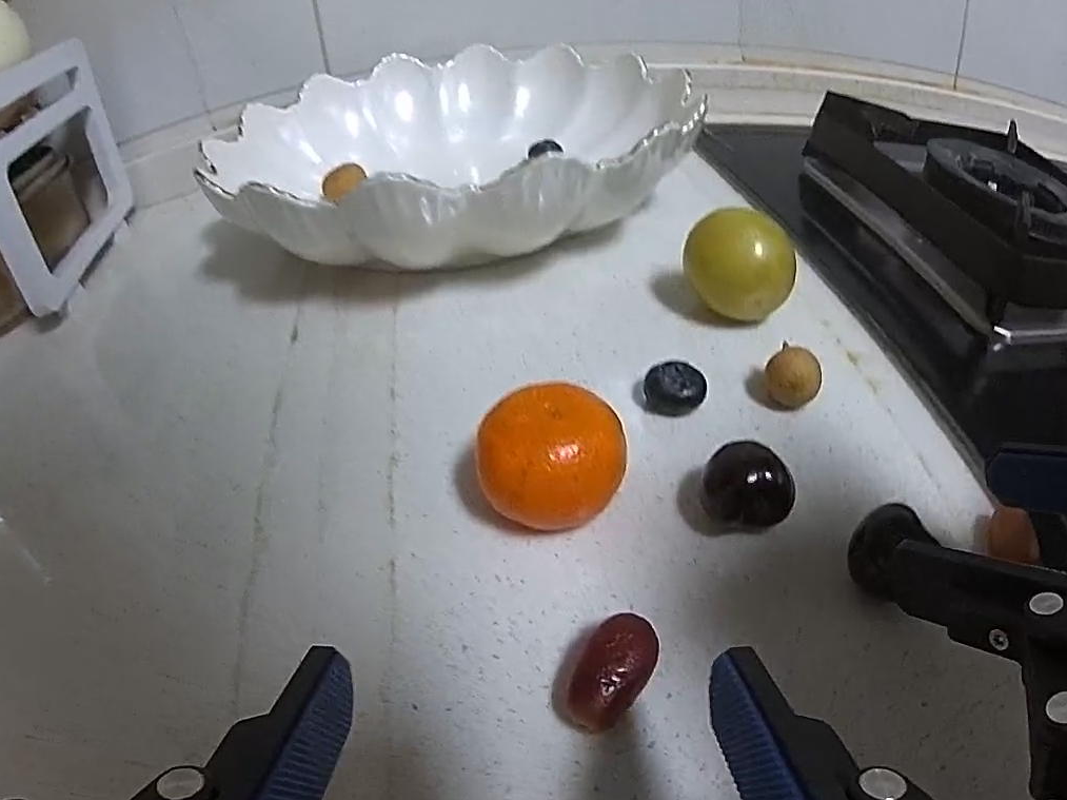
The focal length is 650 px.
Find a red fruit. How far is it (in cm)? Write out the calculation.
Pixel: (611, 669)
Edges: (571, 723), (644, 619)
Span in pixels = sqrt((644 - 571)^2 + (723 - 619)^2) = 127 px
Physical span ≈ 3.2 cm
Distance = focal length * physical span / span in pixels = 650 * 3.2 / 127 = 16.4 cm
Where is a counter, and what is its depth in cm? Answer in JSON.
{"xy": [10, 510], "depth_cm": 22.2}
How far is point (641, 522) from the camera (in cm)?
19.8
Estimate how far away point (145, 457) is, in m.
0.235
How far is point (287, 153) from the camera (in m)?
0.352
